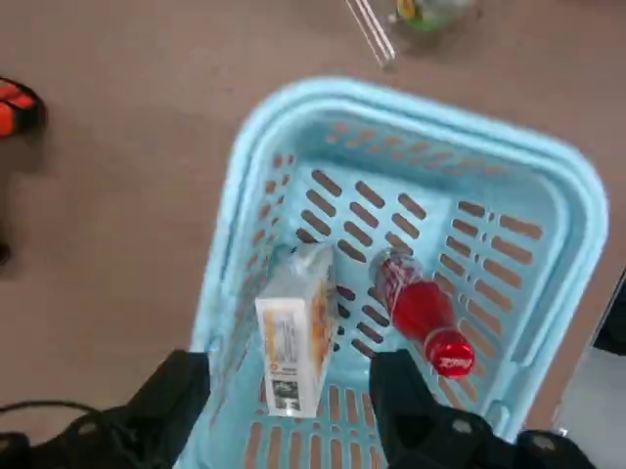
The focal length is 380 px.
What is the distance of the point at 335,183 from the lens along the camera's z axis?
0.396m

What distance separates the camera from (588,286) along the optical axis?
1.407 feet

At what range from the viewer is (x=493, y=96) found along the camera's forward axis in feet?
1.244

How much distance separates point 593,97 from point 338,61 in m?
0.261

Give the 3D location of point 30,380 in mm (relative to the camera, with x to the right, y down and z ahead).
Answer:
(-340, 170, 447)

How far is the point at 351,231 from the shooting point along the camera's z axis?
1.341 feet

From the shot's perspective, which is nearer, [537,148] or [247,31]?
[537,148]

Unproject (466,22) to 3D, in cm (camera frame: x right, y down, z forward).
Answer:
(14.5, -20.9, 36.3)

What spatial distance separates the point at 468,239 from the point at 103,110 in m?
0.379

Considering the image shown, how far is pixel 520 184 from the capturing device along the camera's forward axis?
0.854ft

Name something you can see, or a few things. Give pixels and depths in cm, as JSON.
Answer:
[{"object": "cookies", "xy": [294, 342], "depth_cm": 23.9}, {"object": "bottled Coca-Cola", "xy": [423, 315], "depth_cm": 28.0}, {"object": "blue shopping basket", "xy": [562, 187], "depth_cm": 23.0}]

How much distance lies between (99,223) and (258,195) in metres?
0.263

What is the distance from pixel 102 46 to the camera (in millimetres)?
363

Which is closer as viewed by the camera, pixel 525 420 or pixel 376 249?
pixel 376 249

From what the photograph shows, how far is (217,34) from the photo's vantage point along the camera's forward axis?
1.190 feet

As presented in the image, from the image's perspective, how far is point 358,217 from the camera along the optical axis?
405 millimetres

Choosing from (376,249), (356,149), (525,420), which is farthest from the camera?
(525,420)

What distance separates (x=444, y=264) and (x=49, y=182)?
0.419 metres
